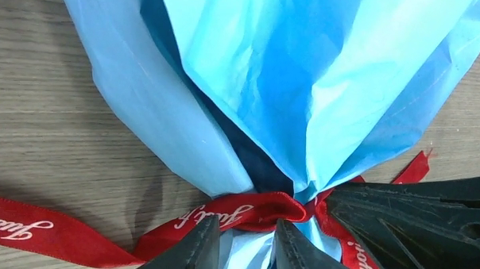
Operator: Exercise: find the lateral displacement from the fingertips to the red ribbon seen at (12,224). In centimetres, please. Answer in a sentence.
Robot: The off-center distance of the red ribbon seen at (12,224) from the gripper centerline is 10.0 centimetres left.
